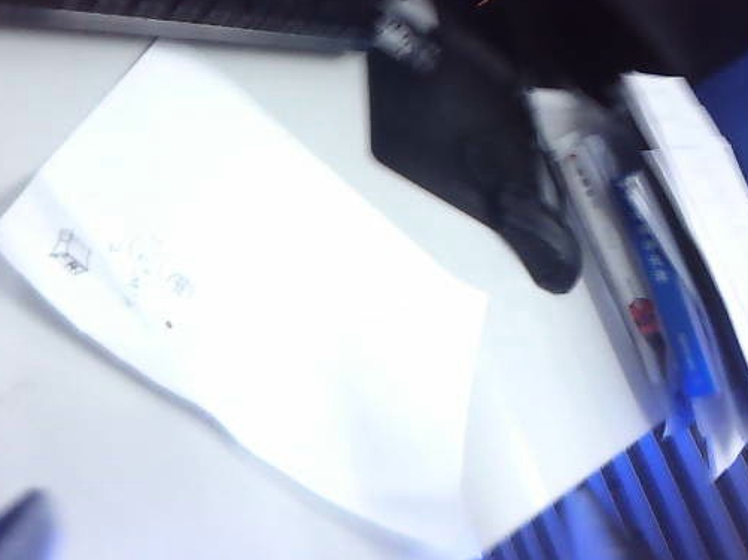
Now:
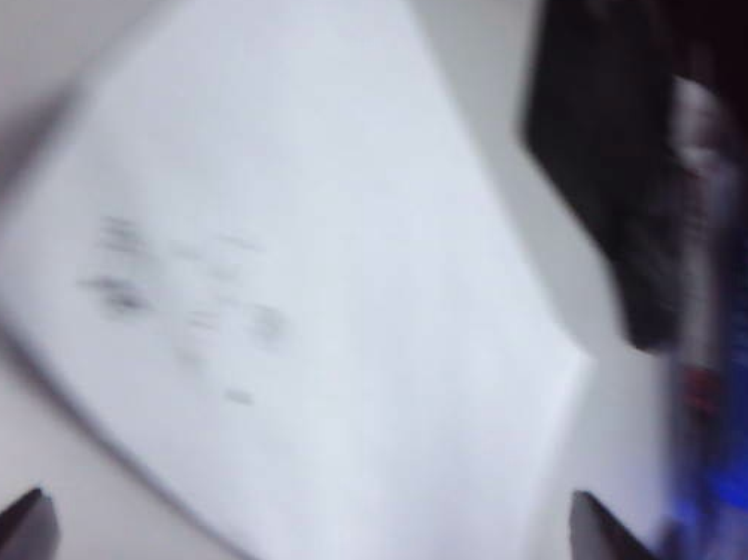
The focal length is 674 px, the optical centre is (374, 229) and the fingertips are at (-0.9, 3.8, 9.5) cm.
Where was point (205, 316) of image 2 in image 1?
[133, 279]
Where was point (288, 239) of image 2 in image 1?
[186, 235]
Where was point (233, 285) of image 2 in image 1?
[150, 262]
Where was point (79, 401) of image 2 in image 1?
[56, 311]
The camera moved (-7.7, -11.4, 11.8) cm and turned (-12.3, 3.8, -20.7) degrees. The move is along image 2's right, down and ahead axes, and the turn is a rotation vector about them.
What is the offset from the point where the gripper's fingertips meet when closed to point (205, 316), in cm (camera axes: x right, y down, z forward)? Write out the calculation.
Match in image 1: (133, 279)
Lens distortion: small
Corrected for the turn = (133, 279) rotated by (12.3, -3.8, 20.7) degrees = (101, 34)
Shift in y = 34 - 316 = -282 px
Pixels from centre = 34 - 229 = -195 px
Depth = (focal length * move down - pixels from centre * move ahead) / shift = (674 * (-11.4) - (-195) * 11.8) / (-282) = (-7683.6 - (-2301)) / (-282) = -5382.6 / (-282) = 19.1 cm
Right of the camera = (x - centre x) * depth / focal length = (205 - 374) * 19.1 / 674 = -4.8 cm
Down from the camera = (y - centre y) * depth / focal length = (316 - 229) * 19.1 / 674 = 2.5 cm
Offset = (right, down, depth) - fingertips = (-4.8, 2.5, 19.1) - (-0.9, 3.8, 9.5) = (-3.9, -1.3, 9.6) cm
Is that point where the fingertips would close? no
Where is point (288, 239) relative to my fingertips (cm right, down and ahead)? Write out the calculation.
Match in image 1: (186, 235)
Lens distortion: small
Corrected for the turn = (186, 235) rotated by (12.3, -3.8, 20.7) degrees = (168, 10)
Shift in y = 10 - 239 = -229 px
Pixels from centre = 10 - 229 = -219 px
Depth = (focal length * move down - pixels from centre * move ahead) / shift = (674 * (-11.4) - (-219) * 11.8) / (-229) = (-7683.6 - (-2584.2)) / (-229) = -5099.4 / (-229) = 22.3 cm
Right of the camera = (x - centre x) * depth / focal length = (288 - 374) * 22.3 / 674 = -2.8 cm
Down from the camera = (y - centre y) * depth / focal length = (239 - 229) * 22.3 / 674 = 0.3 cm
Offset = (right, down, depth) - fingertips = (-2.8, 0.3, 22.3) - (-0.9, 3.8, 9.5) = (-1.9, -3.5, 12.8) cm
Is that point where the fingertips would close? no
